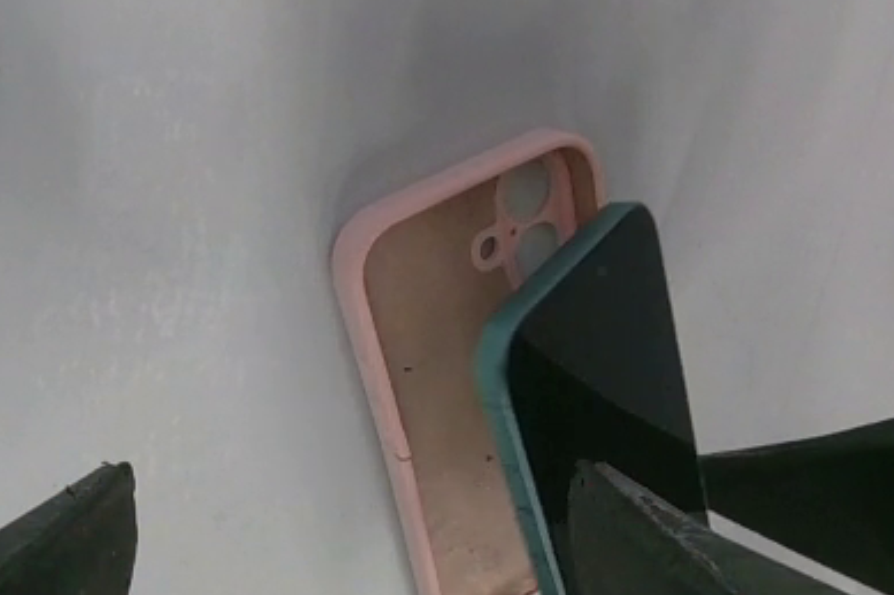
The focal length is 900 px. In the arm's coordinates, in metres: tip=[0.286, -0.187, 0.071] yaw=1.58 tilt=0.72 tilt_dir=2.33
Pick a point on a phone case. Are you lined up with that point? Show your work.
Phone case: pixel (433, 256)
Where the gripper would land, going straight down: (201, 354)
Gap right in the picture ≈ 0.057 m
Gap up in the picture ≈ 0.014 m
Picture right, in the arm's axes = (cos(yaw), sin(yaw)) = (cos(1.58), sin(1.58)) = (-0.009, 1.000)
Picture up, in the arm's axes = (-sin(yaw), cos(yaw)) = (-1.000, -0.009)
Move = gap right * picture right + gap up * picture up = 0.057 * (-0.009, 1.000) + 0.014 * (-1.000, -0.009) = (-0.015, 0.057) m
New position = tip + move = (0.286, -0.187) + (-0.015, 0.057) = (0.271, -0.130) m
Length of the move = sqrt((-0.015)^2 + 0.057^2) = 0.059 m
Lined up (within 0.02 m)? 0.059 >= 0.02, so no
